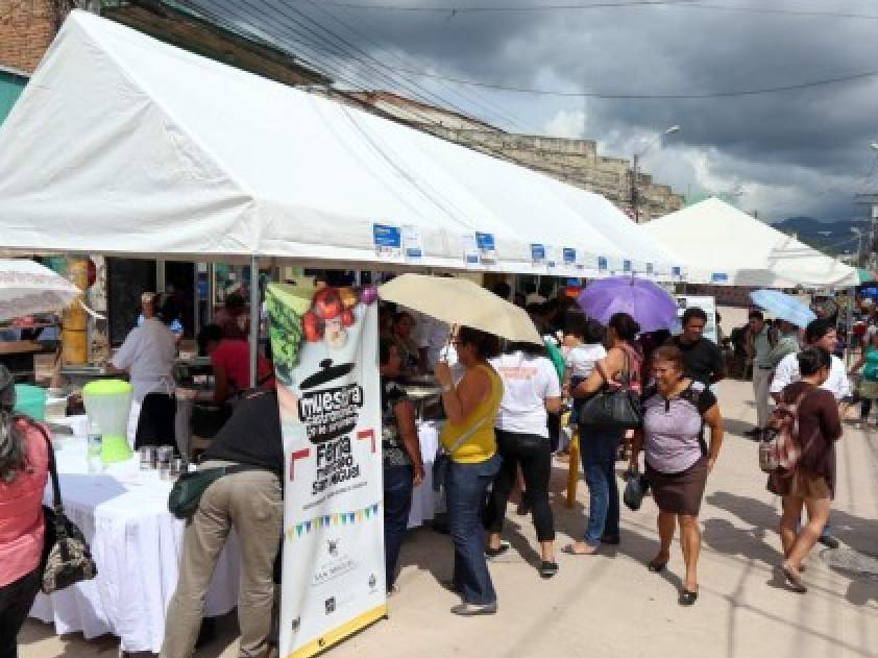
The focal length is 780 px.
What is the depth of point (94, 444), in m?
4.598
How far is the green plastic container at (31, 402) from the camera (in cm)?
464.8
